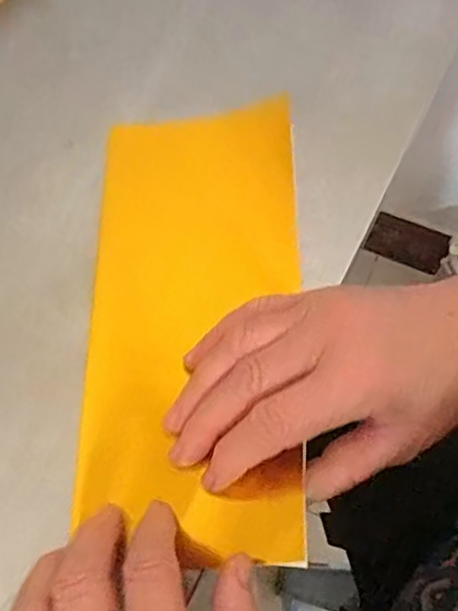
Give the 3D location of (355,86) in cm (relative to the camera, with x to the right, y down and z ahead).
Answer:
(7.5, -13.0, 38.2)

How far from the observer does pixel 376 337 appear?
257 millimetres

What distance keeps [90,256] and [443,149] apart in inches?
31.64

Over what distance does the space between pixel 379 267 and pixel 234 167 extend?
934mm

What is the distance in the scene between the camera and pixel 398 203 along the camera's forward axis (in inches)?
42.98

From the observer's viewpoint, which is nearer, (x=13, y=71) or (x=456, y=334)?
(x=456, y=334)

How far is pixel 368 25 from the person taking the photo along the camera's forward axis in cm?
41.2

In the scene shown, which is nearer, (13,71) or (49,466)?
(49,466)

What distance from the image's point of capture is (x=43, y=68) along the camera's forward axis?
397mm

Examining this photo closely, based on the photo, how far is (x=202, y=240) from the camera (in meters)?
0.335

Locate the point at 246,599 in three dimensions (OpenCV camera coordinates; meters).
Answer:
(0.007, 0.114, 0.228)

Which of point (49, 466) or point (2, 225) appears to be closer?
point (49, 466)

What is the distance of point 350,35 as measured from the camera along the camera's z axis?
0.408 m

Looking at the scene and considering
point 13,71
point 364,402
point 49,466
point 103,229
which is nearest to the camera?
point 364,402

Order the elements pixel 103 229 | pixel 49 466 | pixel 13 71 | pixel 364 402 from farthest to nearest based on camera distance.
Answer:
pixel 13 71 > pixel 103 229 > pixel 49 466 > pixel 364 402

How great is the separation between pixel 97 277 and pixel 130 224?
36 millimetres

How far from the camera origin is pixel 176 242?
1.096ft

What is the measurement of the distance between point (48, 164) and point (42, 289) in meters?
0.085

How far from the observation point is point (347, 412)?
247 mm

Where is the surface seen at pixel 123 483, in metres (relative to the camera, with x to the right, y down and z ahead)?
(-0.049, 0.083, 0.277)

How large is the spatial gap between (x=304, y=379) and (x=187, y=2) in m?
0.297

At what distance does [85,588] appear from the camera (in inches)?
8.38

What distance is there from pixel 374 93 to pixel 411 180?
70.7 centimetres
